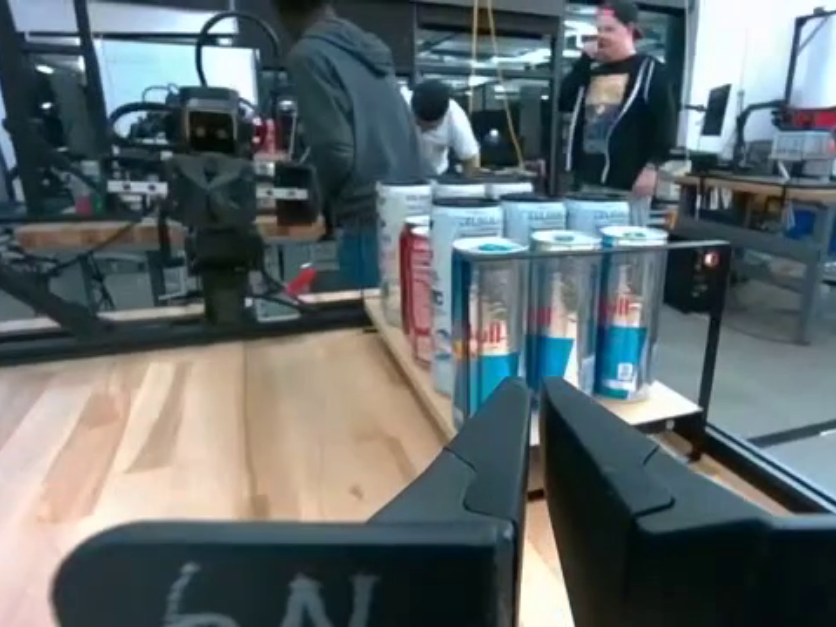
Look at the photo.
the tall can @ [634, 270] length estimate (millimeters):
136
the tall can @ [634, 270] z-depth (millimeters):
415
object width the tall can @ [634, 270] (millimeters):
47
